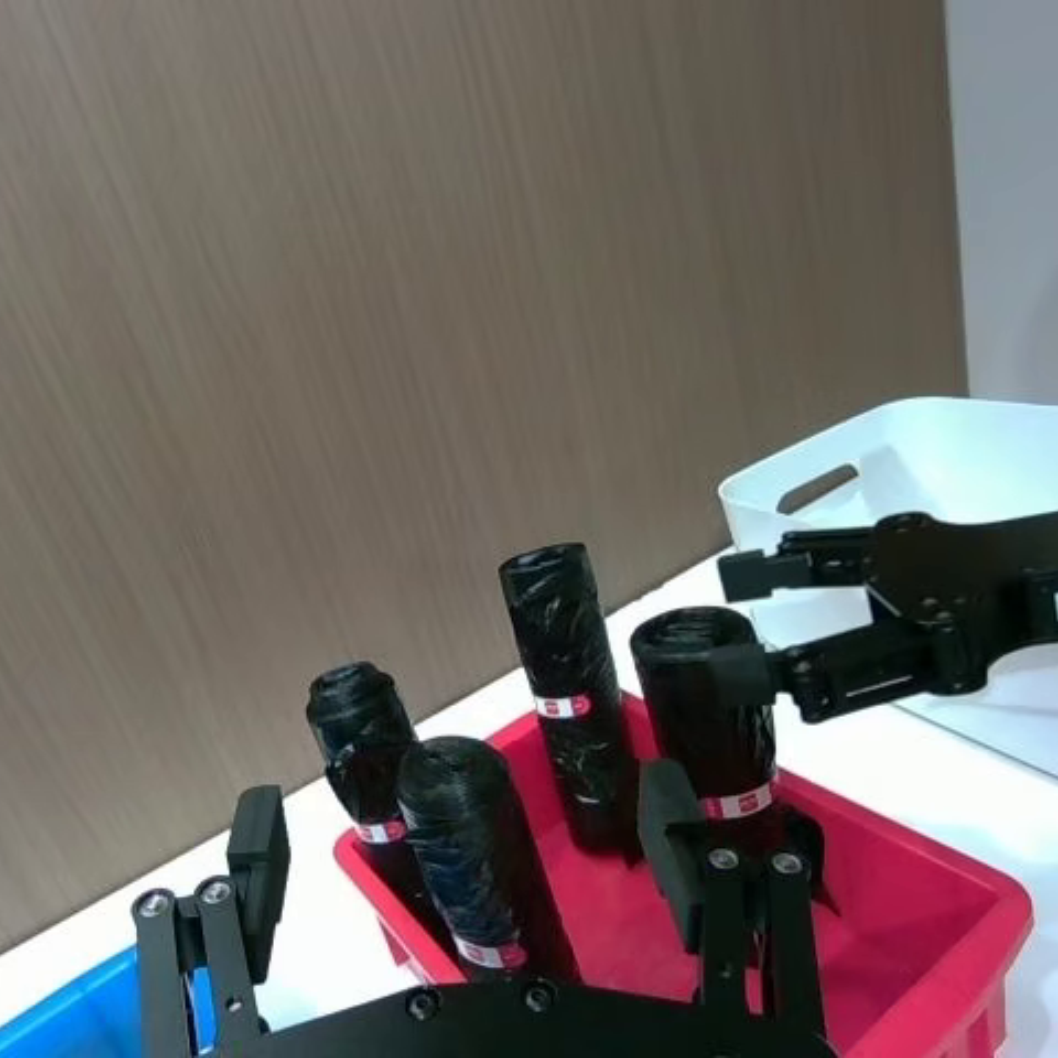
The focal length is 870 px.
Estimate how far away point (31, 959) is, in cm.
51.9
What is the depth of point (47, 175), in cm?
46.9
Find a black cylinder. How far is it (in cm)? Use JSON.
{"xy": [470, 836], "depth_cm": 29.0}
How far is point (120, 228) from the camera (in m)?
0.49
